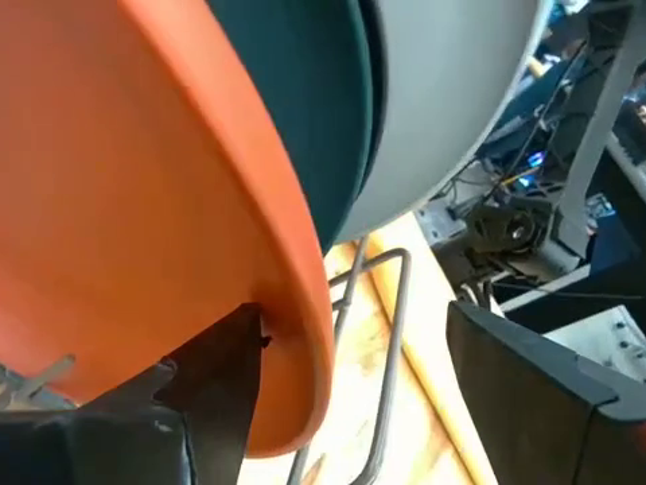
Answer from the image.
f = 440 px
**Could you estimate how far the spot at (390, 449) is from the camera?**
Estimated at 35.7 centimeters.

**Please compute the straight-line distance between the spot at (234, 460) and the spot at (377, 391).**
Just about 32.8 centimeters.

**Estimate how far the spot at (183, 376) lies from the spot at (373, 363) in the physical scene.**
Roughly 35.7 centimeters.

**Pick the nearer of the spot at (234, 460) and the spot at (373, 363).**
The spot at (234, 460) is closest.

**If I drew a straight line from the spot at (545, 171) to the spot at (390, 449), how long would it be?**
Somewhere around 30.1 centimeters.

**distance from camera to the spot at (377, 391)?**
It's 38.9 centimeters away.

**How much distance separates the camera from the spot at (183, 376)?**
About 6.6 centimeters from the camera.

